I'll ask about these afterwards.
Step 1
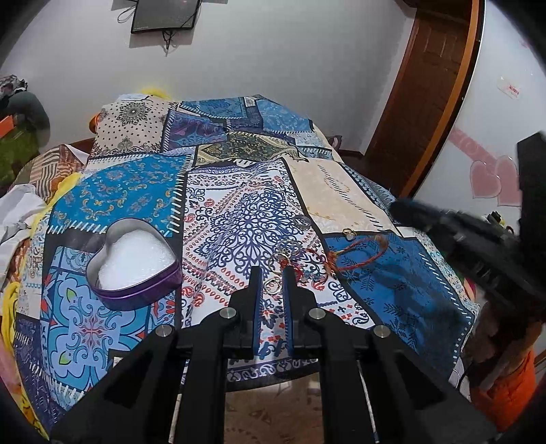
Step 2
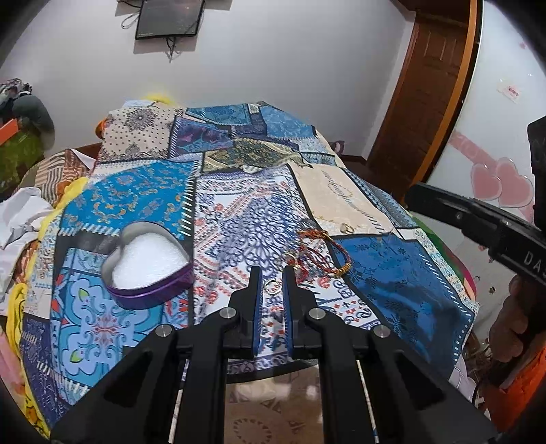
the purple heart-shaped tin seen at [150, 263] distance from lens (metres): 0.19
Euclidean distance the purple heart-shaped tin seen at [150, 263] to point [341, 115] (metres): 2.00
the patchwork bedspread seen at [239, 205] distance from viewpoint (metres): 0.30
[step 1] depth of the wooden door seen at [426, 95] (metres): 1.23
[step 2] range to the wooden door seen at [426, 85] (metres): 1.21
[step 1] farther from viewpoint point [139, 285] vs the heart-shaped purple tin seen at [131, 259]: heart-shaped purple tin seen at [131, 259]
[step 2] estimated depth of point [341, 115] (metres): 1.73
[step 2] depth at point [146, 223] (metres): 0.22
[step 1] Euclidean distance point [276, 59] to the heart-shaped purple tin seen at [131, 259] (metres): 1.56
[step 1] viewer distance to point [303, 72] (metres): 1.32
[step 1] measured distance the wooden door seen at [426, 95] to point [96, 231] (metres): 2.18
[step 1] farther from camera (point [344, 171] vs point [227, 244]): point [344, 171]
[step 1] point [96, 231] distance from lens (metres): 0.19
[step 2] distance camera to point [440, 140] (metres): 0.85
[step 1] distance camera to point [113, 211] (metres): 0.23
